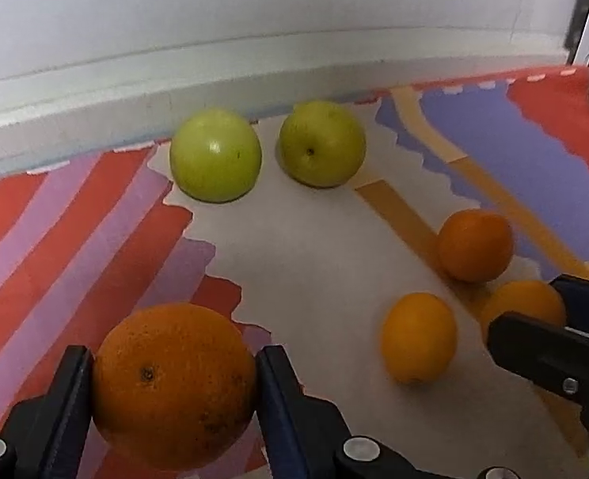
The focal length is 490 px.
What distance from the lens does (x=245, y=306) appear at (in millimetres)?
213

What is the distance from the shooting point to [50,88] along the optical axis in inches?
9.17

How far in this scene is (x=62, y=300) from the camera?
0.195 metres

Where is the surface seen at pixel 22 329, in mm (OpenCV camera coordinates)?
(-113, 39, 180)

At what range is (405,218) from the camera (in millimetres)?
276

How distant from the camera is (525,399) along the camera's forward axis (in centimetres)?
19.9

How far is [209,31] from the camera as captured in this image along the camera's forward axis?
268 millimetres

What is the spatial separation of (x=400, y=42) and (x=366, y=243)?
18.7 centimetres

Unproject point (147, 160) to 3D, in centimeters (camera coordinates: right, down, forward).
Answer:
(-8.3, -4.5, 26.6)

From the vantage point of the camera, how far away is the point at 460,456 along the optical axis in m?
0.175

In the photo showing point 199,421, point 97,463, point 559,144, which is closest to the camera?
point 199,421

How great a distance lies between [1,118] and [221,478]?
0.211m

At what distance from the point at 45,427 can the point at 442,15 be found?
1.307 ft

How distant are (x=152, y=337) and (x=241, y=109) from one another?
8.63 inches

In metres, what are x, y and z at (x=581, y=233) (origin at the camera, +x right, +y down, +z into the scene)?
(0.205, -0.004, 0.301)

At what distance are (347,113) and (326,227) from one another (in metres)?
0.065

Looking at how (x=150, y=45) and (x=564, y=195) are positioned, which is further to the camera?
(x=564, y=195)

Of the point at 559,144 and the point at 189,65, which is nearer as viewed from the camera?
the point at 189,65

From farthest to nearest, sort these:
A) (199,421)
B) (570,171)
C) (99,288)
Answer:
1. (570,171)
2. (99,288)
3. (199,421)

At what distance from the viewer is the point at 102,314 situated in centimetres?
19.4

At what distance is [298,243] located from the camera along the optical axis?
0.246m

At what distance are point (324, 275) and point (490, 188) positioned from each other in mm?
155

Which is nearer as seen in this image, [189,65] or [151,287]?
[151,287]
